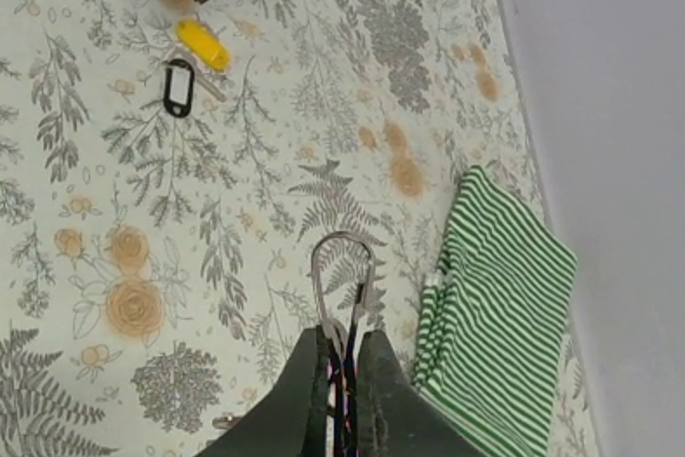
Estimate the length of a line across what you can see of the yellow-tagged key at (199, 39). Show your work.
Real size ≈ 4.9 cm
Opposite edges: (180, 20), (227, 67)
Size in pixels = √((227 - 180)² + (67 - 20)²) = 66 px
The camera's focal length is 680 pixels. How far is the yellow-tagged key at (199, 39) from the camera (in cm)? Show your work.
Distance from the camera = focal length · real size / size in pixels = 680 · 4.9 / 66 = 50.5 cm
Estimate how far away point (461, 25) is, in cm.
80.8
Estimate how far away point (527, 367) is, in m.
0.68
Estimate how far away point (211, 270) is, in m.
0.49
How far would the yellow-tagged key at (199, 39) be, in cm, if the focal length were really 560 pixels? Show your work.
Distance from the camera = focal length · real size / size in pixels = 560 · 4.9 / 66 = 41.6 cm
